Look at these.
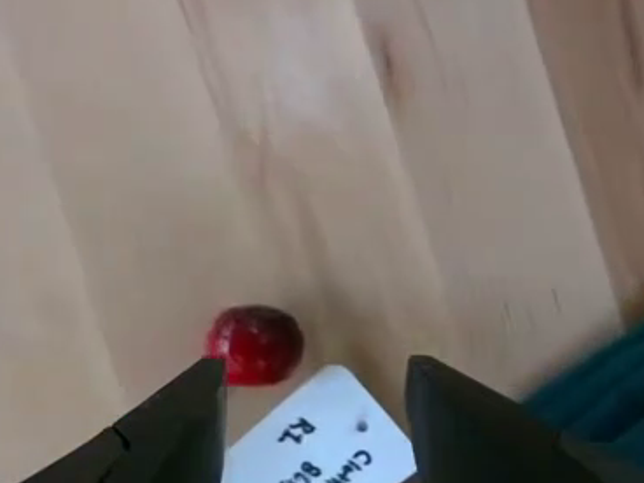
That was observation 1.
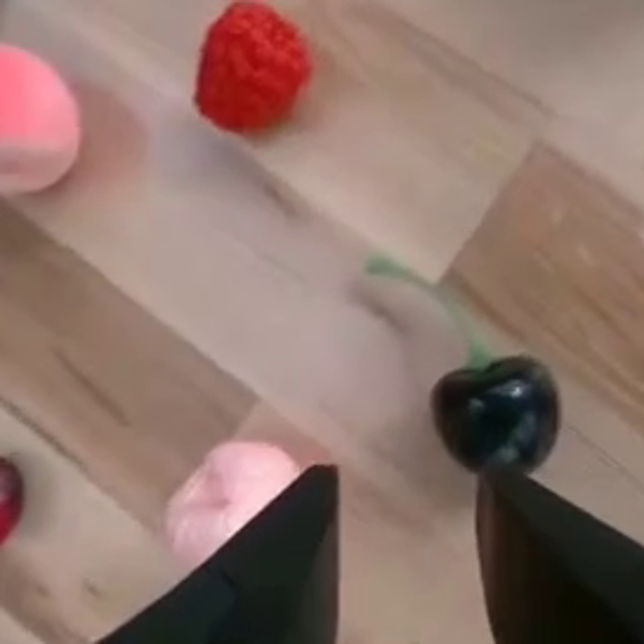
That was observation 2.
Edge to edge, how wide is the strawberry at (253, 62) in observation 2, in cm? 2.3
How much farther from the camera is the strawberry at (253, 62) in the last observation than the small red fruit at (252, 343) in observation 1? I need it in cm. 2.2
